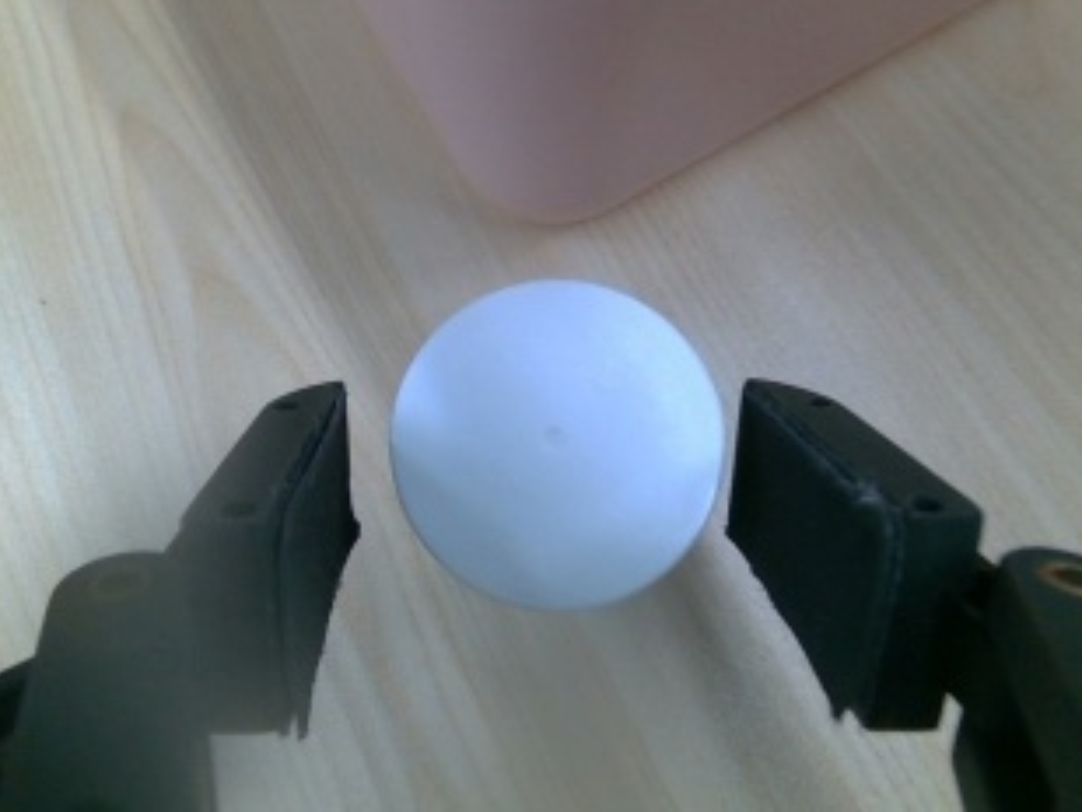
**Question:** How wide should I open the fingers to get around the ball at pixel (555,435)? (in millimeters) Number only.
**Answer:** 41

